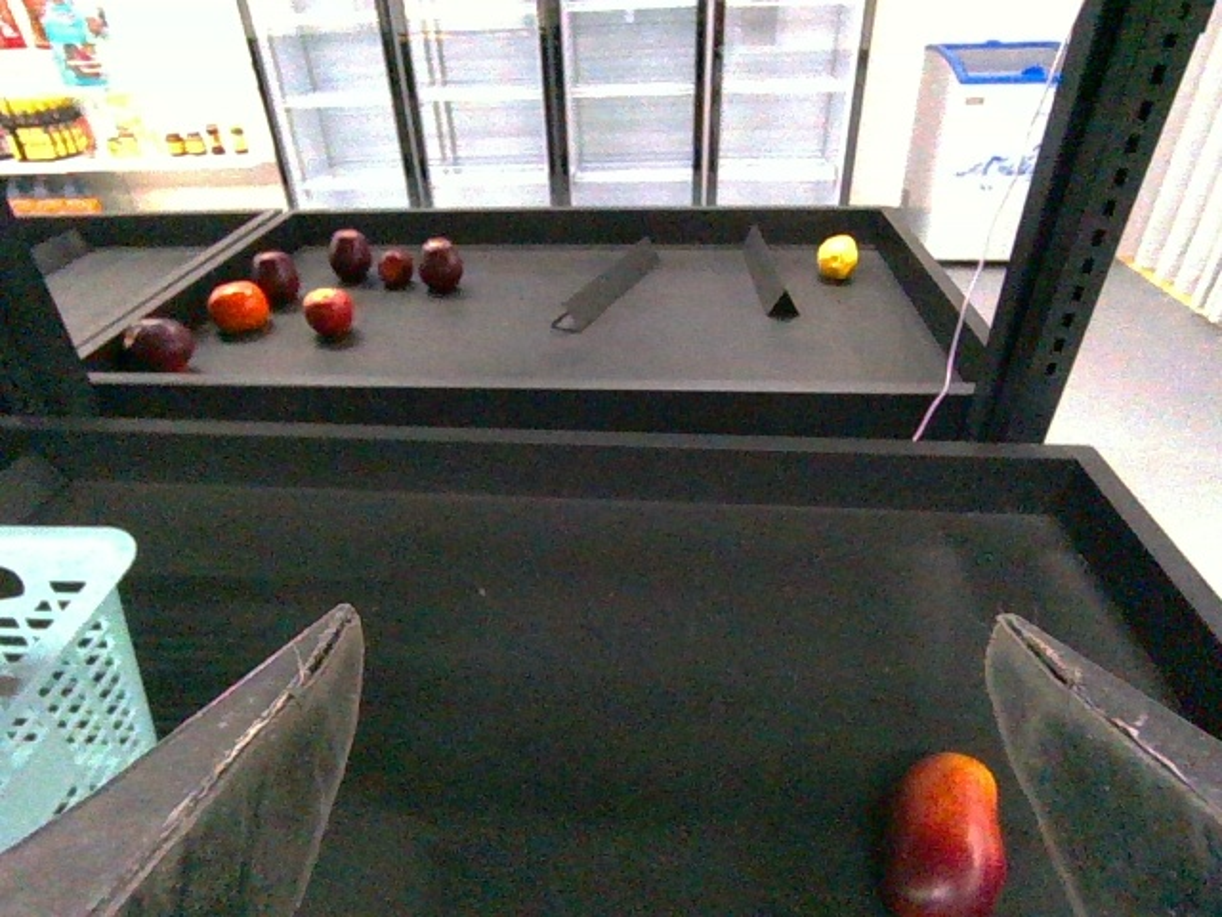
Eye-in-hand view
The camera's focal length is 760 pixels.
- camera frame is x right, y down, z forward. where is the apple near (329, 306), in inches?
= (-16.0, -9.1, 43.1)
